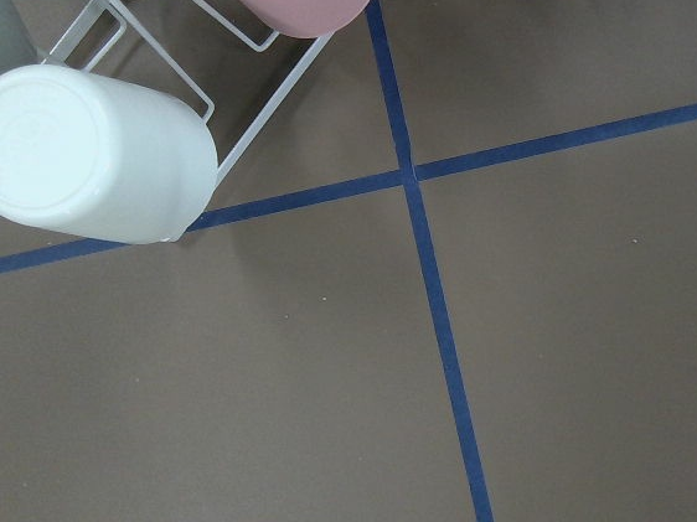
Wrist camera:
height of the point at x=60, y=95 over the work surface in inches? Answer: approx. 6.4 inches
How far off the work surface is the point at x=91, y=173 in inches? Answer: approx. 6.3 inches
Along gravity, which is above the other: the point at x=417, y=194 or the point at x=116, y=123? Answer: the point at x=116, y=123
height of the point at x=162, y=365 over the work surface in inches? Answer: approx. 0.0 inches
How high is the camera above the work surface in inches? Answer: approx. 14.0 inches
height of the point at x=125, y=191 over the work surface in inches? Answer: approx. 5.8 inches
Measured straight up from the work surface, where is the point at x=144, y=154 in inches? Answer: approx. 5.6 inches
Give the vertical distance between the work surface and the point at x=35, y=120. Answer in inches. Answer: approx. 6.4 inches
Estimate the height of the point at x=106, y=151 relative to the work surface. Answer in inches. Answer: approx. 6.3 inches
